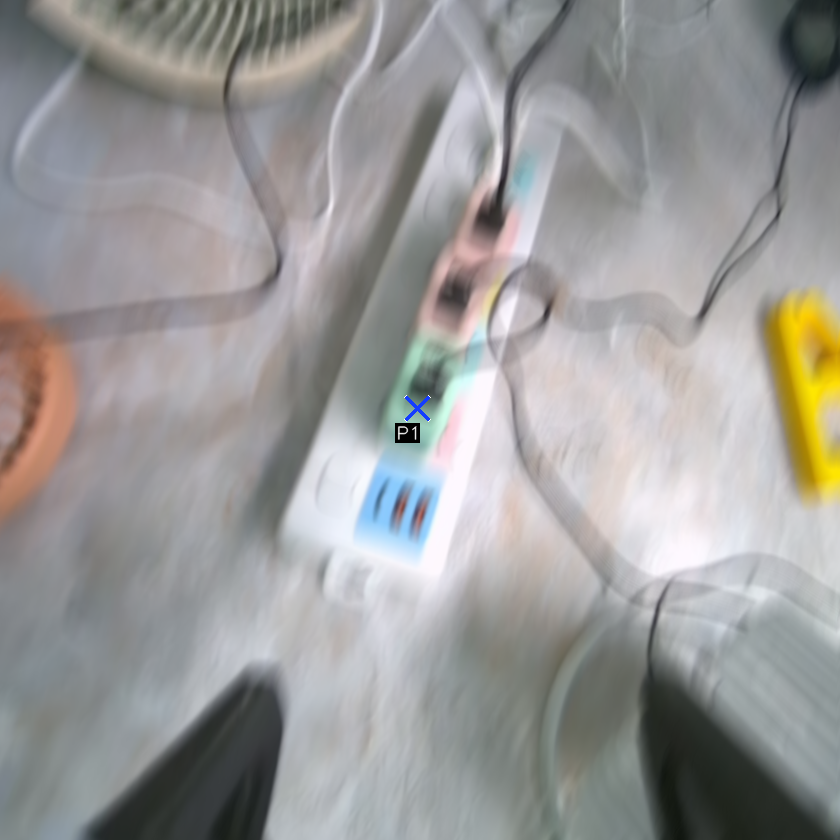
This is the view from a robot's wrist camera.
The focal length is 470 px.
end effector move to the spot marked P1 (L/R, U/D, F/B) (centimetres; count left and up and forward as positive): (2, 1, 11)
